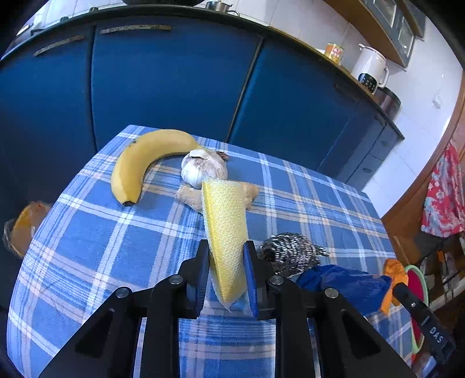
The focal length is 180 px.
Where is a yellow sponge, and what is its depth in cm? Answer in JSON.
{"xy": [223, 205], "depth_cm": 10.8}
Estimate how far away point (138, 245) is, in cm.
14.1
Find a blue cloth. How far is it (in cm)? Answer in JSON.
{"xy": [92, 246], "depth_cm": 12.4}
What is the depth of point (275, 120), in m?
0.488
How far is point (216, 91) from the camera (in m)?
0.375
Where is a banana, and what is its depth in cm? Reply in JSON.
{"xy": [152, 146], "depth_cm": 19.9}
